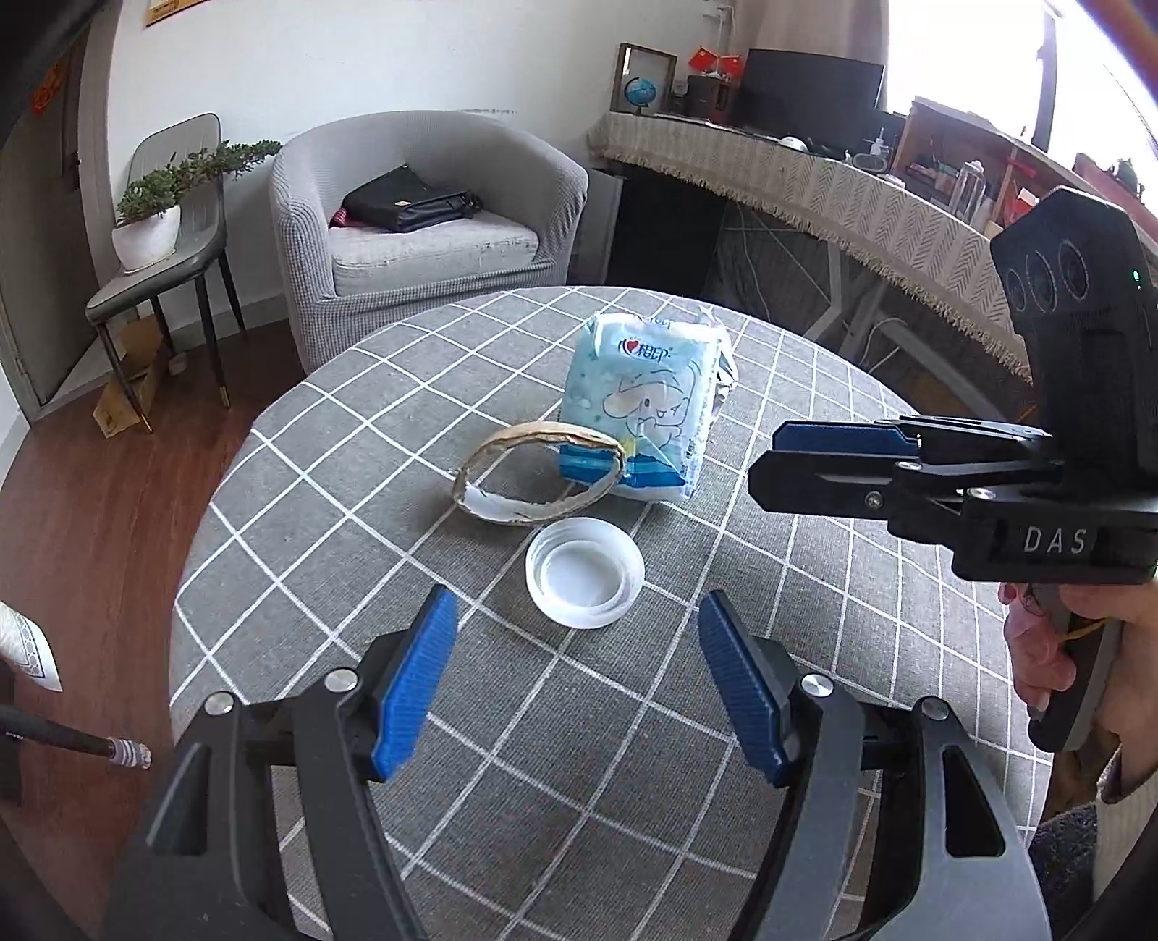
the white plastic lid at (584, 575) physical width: 4 cm
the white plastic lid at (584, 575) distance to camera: 15 cm
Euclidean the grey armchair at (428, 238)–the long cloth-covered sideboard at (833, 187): 87 cm
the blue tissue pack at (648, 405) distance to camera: 17 cm
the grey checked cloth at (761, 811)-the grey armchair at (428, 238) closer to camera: The grey checked cloth
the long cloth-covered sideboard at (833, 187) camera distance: 65 cm
